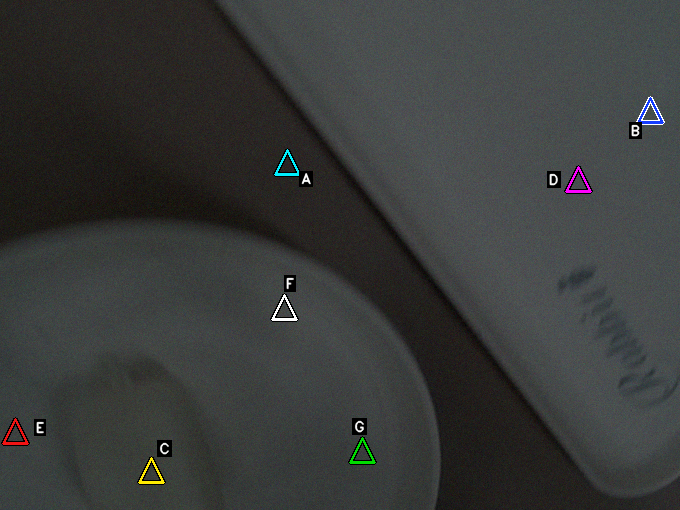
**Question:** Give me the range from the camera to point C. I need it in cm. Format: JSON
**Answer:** {"result_cm": 23.4}

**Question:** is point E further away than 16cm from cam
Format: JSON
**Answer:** {"result": true}

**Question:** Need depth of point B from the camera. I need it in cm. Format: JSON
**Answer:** {"result_cm": 25.2}

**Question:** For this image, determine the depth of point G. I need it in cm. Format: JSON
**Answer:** {"result_cm": 25.4}

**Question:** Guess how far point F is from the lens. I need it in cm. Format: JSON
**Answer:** {"result_cm": 23.0}

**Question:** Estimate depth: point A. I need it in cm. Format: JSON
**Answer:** {"result_cm": 22.6}

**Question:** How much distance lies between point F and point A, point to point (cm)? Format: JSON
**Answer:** {"result_cm": 4.8}

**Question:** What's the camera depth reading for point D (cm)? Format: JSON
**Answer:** {"result_cm": 25.2}

